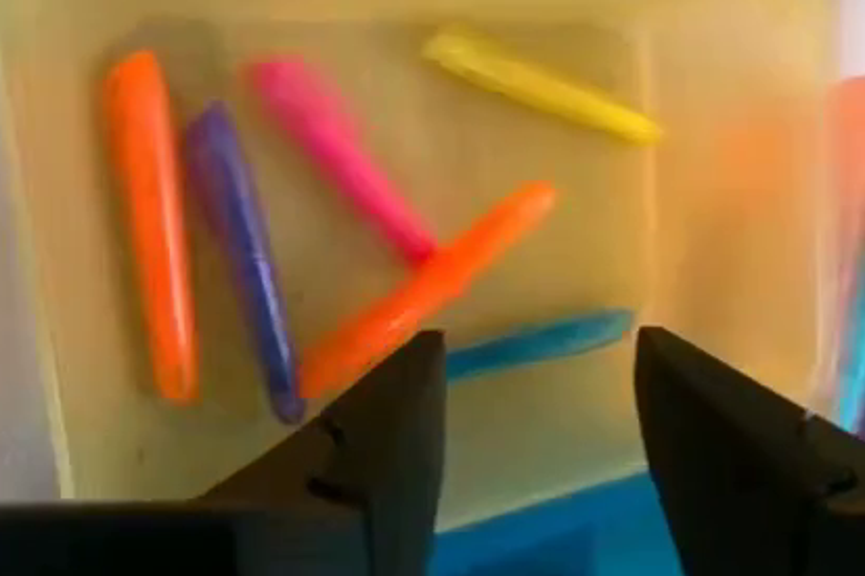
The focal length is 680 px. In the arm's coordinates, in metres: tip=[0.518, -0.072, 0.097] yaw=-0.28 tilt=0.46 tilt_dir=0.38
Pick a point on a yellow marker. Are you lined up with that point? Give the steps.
Yellow marker: at (459, 51)
Going straight down, the gripper lands at: (387, 279)
Offset right in the image ≈ 0.020 m
Offset up in the image ≈ 0.065 m
Image right, in the arm's axes = (cos(yaw), sin(yaw)) = (cos(-0.28), sin(-0.28)) = (0.961, -0.276)
Image up, in the arm's axes = (-sin(yaw), cos(yaw)) = (0.276, 0.961)
Move = offset right × image right + offset up × image up = 0.020 × (0.961, -0.276) + 0.065 × (0.276, 0.961) = (0.037, 0.057) m
Goal = tip + move = (0.518, -0.072) + (0.037, 0.057) = (0.555, -0.015) m
Length of the move = √(0.037² + 0.057²) = 0.068 m
Lined up (within 0.02 m)? 0.068 ≥ 0.02, so no
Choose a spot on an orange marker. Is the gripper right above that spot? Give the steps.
Orange marker: at (380, 329)
Going straight down, the gripper lands at: (387, 279)
Offset right in the image ≈ -0.004 m
Offset up in the image ≈ -0.014 m
Image right, in the arm's axes = (cos(yaw), sin(yaw)) = (cos(-0.28), sin(-0.28)) = (0.961, -0.276)
Image up, in the arm's axes = (-sin(yaw), cos(yaw)) = (0.276, 0.961)
Move = offset right × image right + offset up × image up = -0.004 × (0.961, -0.276) + (-0.014) × (0.276, 0.961) = (-0.008, -0.012) m
Goal = tip + move = (0.518, -0.072) + (-0.008, -0.012) = (0.510, -0.084) m
Length of the move = √((-0.008)² + (-0.012)²) = 0.014 m
Lined up (within 0.02 m)? 0.014 < 0.02, so yes
